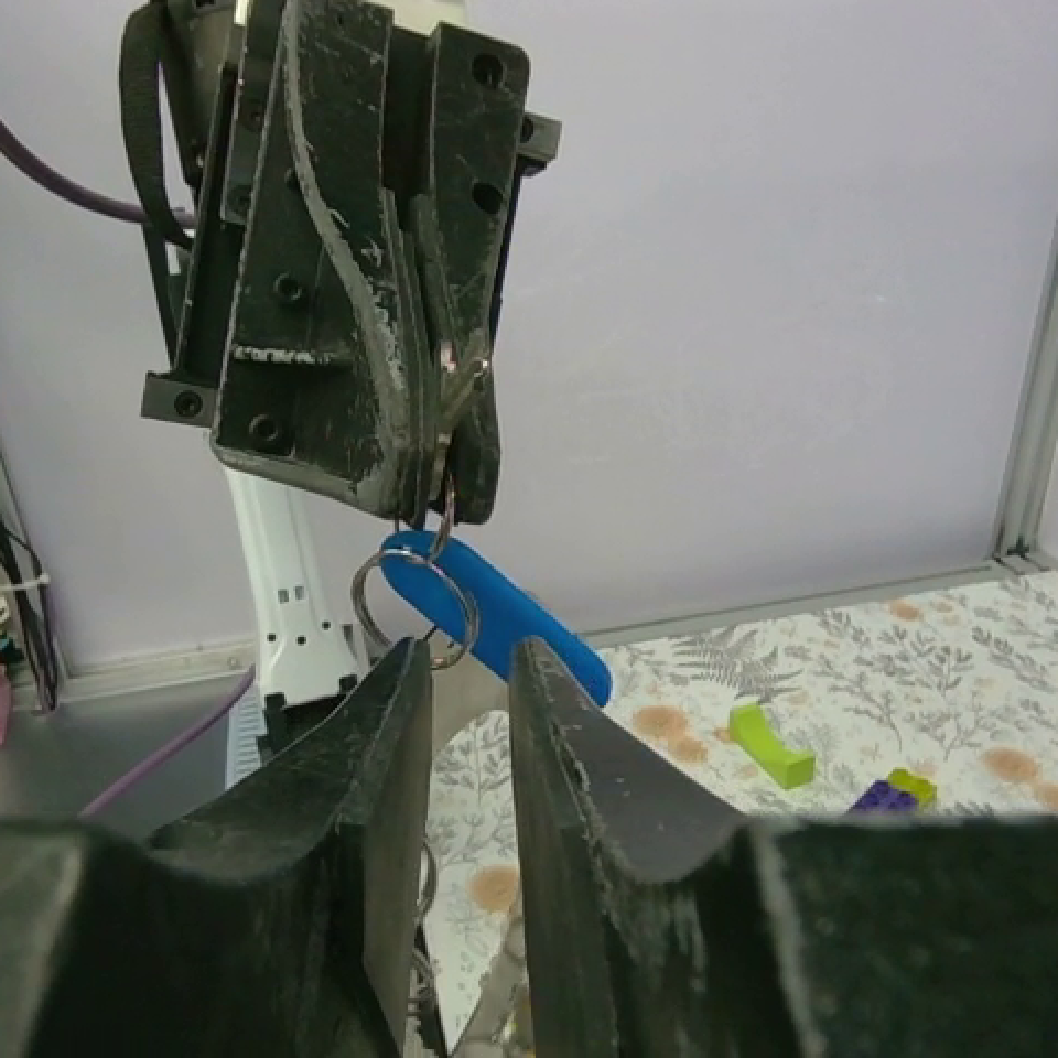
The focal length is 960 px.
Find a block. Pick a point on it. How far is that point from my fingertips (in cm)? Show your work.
Where the fingertips would meet: pixel (468, 657), depth ~ 14.9 cm
Block: pixel (785, 765), depth ~ 72.0 cm
Forward = object depth - fingertip depth = 72.0 - 14.9 = 57.1 cm
Right of the fingertips ~ 23.7 cm
Down from the fingertips ~ 15.3 cm
Total distance = sqrt(forward**2 + right**2 + down**2) = sqrt(57.1**2 + 23.7**2 + 15.3**2) = 63.7 cm
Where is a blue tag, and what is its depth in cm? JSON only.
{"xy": [514, 618], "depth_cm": 15.6}
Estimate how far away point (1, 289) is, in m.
0.755
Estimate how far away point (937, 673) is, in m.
0.830
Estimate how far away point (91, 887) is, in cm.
3.3
